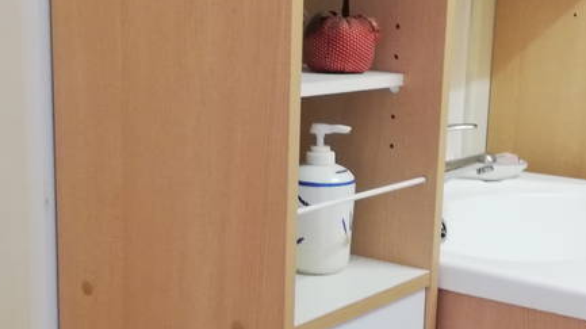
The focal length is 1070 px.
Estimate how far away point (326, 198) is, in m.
1.111
